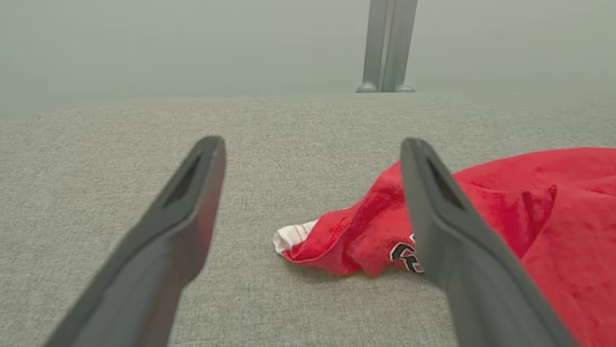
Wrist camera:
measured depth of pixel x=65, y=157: 36 cm
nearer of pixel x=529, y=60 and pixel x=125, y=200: pixel x=125, y=200
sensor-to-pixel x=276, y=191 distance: 32 cm
